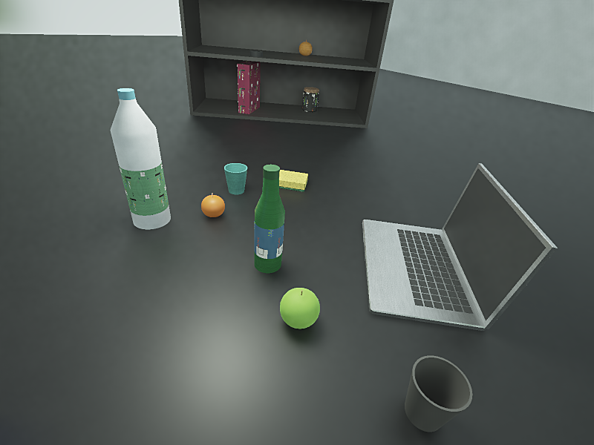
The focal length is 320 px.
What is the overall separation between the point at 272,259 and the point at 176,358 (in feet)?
0.83

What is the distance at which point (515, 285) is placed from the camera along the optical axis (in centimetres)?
54.1

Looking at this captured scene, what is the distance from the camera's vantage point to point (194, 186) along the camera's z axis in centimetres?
97.0

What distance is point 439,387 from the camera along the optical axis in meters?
0.47

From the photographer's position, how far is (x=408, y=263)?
72.7 centimetres

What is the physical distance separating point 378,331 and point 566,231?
29.25 inches

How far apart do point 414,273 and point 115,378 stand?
588 mm

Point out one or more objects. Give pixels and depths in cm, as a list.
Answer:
- cup (235, 178): 91.1 cm
- sponge (292, 180): 98.9 cm
- bottle (269, 223): 61.1 cm

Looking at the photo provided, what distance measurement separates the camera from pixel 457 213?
79.4 cm

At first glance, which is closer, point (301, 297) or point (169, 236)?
point (301, 297)

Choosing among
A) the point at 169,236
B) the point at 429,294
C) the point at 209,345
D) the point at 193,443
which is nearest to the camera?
the point at 193,443

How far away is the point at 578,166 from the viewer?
54.86 inches

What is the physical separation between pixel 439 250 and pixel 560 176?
0.90 metres

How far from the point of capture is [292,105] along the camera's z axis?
5.880 ft

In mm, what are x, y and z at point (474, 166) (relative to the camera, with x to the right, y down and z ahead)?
(720, -227, 1294)

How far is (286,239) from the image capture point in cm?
78.5

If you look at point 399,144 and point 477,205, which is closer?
point 477,205

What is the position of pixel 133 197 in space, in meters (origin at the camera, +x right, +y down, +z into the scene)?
(-0.373, -0.057, 0.727)
